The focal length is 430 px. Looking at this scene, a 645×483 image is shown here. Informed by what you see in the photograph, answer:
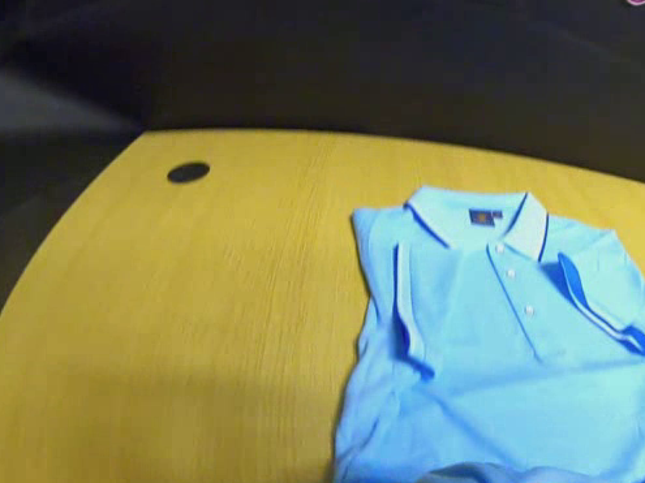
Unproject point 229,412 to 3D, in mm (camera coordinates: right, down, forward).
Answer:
(-72, 119, 259)

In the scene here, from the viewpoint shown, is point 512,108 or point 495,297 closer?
point 495,297

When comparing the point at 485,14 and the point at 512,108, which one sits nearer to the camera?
the point at 485,14

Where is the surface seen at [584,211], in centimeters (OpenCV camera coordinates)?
(34.8, -5.7, 49.5)

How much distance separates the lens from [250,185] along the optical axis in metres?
0.516

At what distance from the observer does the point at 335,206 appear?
0.475 metres

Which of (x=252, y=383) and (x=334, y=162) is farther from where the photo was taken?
(x=334, y=162)

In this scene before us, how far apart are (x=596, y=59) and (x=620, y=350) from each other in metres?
0.425

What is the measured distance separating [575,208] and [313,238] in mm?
358

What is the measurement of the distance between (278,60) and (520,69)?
0.308 meters

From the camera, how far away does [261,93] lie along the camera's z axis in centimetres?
54.9

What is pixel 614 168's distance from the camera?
0.590 metres

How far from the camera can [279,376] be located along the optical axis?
283 mm

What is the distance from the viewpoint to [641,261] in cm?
40.6

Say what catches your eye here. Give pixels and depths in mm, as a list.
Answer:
- wooden table (167, 354): 300 mm
- black cloth wall (454, 55): 463 mm
- light blue polo shirt (519, 354): 287 mm

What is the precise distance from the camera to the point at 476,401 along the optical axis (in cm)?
25.1

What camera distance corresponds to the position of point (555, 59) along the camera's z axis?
43.8 cm

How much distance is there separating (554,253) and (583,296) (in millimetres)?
83
